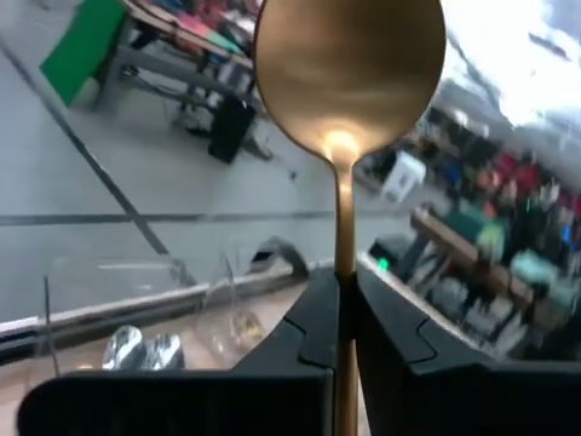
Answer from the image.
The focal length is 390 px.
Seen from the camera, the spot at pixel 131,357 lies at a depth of 0.38 metres.
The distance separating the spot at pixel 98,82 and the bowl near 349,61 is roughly 3.59 metres.
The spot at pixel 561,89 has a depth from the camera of 3.95 metres.
